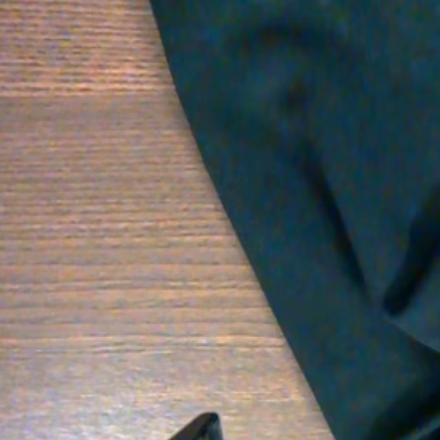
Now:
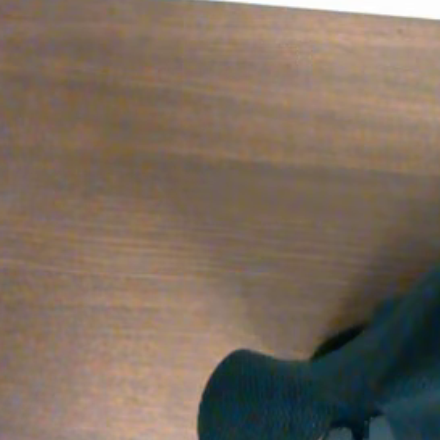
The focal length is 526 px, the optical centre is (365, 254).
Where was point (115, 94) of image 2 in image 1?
out of view
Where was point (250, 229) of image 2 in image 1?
[22, 248]
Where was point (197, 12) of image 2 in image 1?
out of view
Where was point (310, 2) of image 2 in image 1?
out of view
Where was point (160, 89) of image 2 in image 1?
out of view
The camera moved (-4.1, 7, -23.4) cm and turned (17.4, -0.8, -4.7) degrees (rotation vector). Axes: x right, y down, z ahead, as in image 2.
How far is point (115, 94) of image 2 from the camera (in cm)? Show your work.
Same point in image 1: out of view, so can't triangulate
Depth ≈ 44.7 cm
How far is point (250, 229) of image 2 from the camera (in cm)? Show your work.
Same point in image 1: (22, 248)
Lens distortion: small
Corrected for the turn = (22, 248) rotated by (-17.4, 0.8, 4.7) degrees = (16, 382)
Shift in x = 16 − 250 = -234 px
Pixels from centre = 16 − 365 = -349 px
Depth = (focal length × move right − pixels from centre × move ahead) / shift = (526 × (-4.1) − (-349) × (-23.4)) / (-234) = (-2156.6 − 8166.6) / (-234) = -10323.2 / (-234) = 44.1 cm
